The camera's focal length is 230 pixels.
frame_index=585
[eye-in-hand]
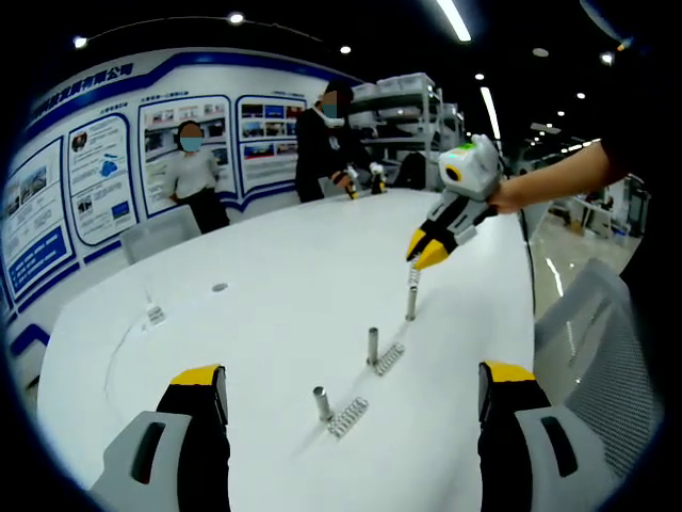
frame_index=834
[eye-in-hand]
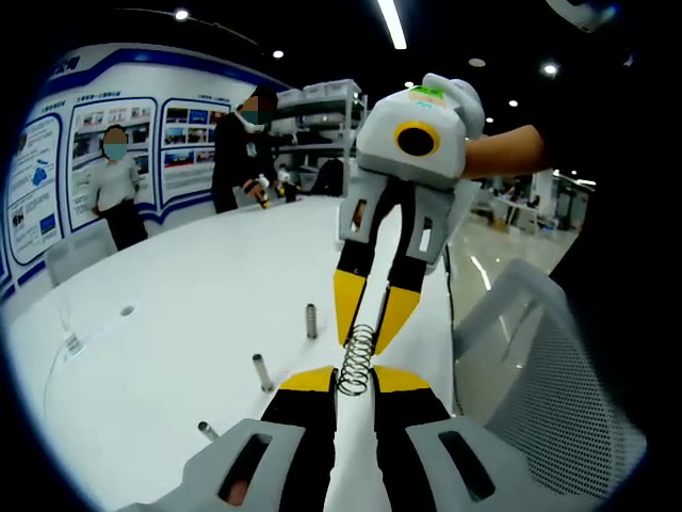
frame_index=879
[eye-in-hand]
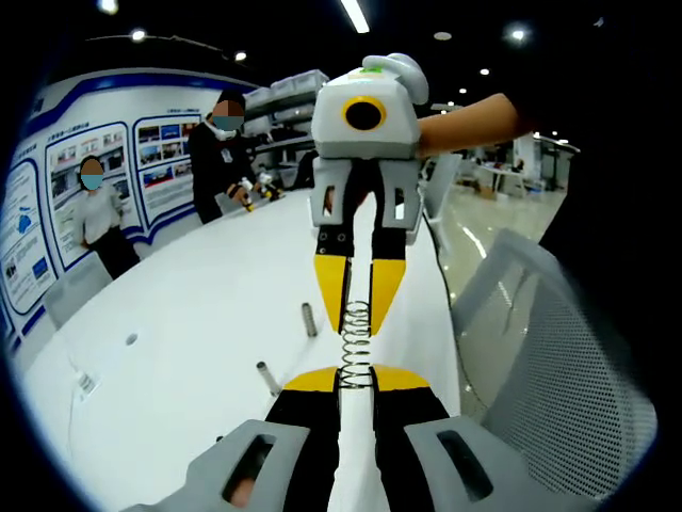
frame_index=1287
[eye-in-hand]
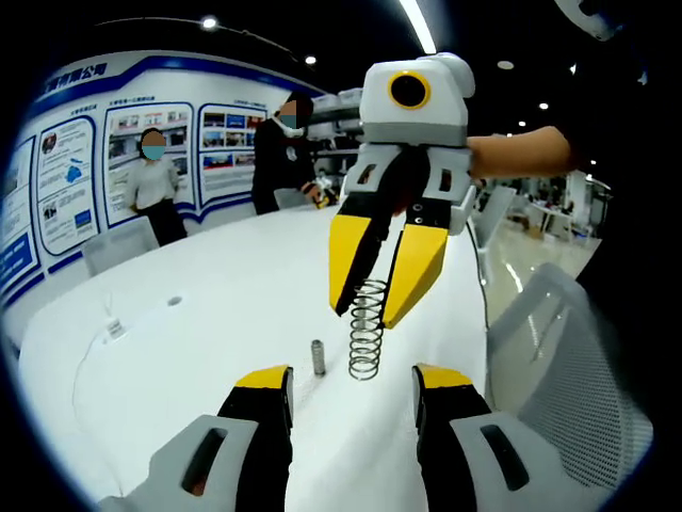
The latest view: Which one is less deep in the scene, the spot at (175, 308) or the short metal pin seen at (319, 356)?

The short metal pin seen at (319, 356)

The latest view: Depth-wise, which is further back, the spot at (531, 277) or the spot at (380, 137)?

The spot at (531, 277)

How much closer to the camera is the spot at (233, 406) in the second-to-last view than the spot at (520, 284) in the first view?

18.8 cm

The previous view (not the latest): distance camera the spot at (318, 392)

Approximately 8.0 cm

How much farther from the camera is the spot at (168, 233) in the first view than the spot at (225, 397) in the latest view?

58.6 cm

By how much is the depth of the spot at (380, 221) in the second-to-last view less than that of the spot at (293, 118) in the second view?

281.8 cm

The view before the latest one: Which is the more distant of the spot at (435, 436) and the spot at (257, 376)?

The spot at (257, 376)

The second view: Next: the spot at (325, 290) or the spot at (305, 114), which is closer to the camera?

The spot at (325, 290)

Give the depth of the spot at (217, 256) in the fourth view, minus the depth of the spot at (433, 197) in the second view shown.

49.8 cm

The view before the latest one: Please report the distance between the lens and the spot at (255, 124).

Approximately 269.9 cm

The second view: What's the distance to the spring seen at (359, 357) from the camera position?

Approximately 13.4 cm

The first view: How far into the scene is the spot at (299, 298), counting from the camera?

Approximately 41.6 cm

